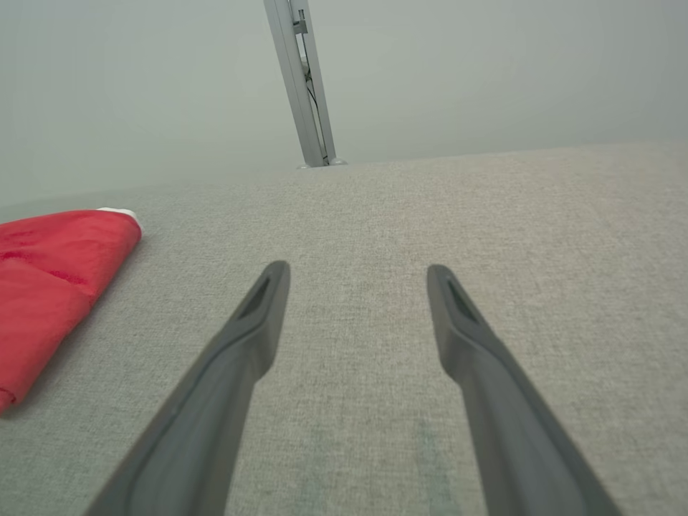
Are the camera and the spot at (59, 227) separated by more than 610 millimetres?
nope
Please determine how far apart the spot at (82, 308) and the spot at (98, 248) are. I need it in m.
around 0.051 metres
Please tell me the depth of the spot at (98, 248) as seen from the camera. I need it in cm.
around 26.3 centimetres
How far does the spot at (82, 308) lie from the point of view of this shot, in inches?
around 9.2 inches
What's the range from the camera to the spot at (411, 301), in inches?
around 8.1 inches
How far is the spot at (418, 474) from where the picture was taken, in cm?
around 13.9 centimetres
